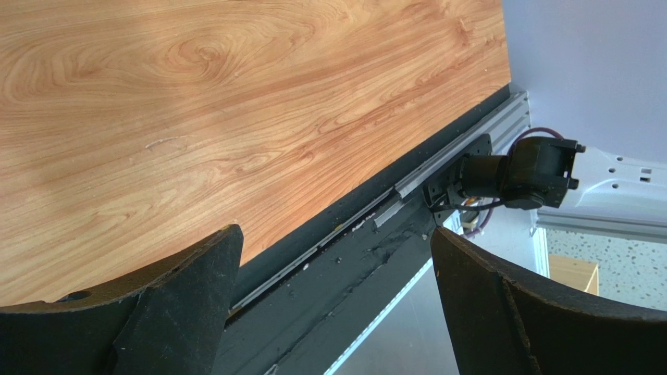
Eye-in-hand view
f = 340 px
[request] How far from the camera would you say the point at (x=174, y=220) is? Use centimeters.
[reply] 25 cm.
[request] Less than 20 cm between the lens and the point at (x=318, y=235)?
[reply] No.
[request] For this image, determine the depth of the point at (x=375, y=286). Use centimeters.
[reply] 40 cm.
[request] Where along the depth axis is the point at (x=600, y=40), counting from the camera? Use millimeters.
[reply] 570 mm.
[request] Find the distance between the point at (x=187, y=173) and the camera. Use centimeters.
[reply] 25 cm.
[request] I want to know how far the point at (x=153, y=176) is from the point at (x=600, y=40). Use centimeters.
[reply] 71 cm.
